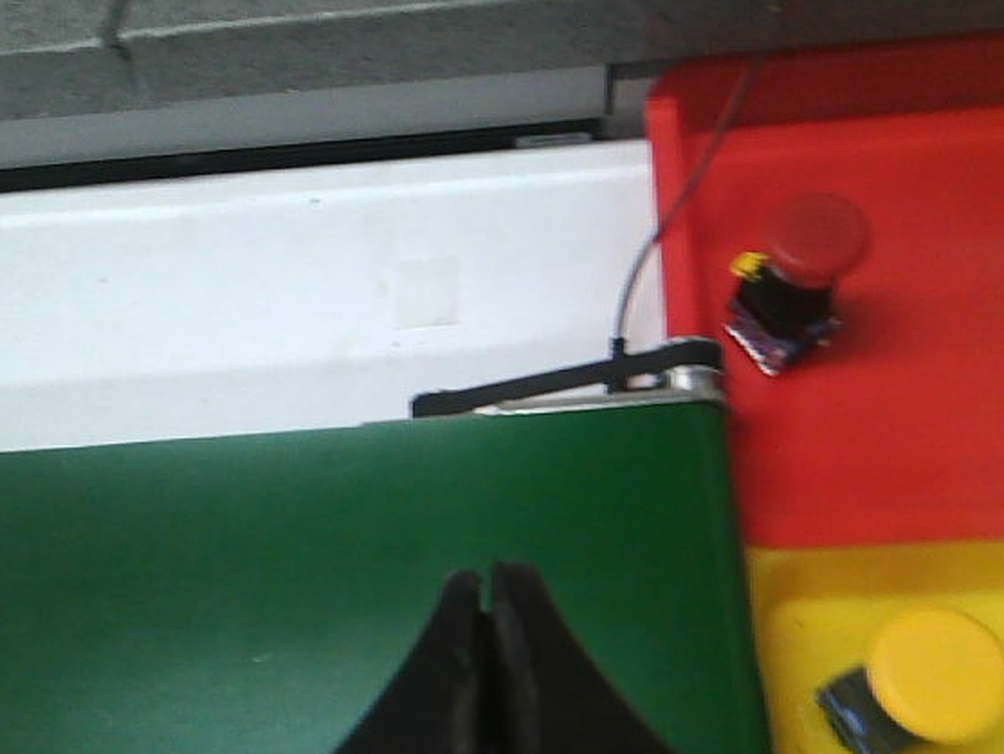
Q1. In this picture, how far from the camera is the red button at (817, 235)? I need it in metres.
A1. It's 0.314 metres away.

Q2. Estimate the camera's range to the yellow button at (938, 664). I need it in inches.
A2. Around 9.5 inches.

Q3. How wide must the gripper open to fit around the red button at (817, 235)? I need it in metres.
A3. 0.037 metres or so.

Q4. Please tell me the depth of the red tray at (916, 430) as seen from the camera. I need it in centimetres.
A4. 35.1 centimetres, roughly.

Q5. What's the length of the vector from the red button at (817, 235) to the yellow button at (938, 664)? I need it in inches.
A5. 5.9 inches

